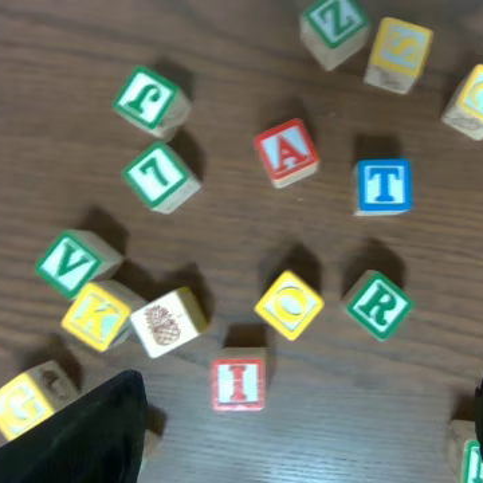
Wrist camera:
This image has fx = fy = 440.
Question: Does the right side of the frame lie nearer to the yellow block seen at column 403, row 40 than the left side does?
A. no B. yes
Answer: B

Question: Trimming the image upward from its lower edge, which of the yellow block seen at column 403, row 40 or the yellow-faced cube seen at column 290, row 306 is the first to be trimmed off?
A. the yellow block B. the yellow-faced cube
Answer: B

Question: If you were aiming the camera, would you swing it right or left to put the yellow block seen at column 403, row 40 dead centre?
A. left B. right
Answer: B

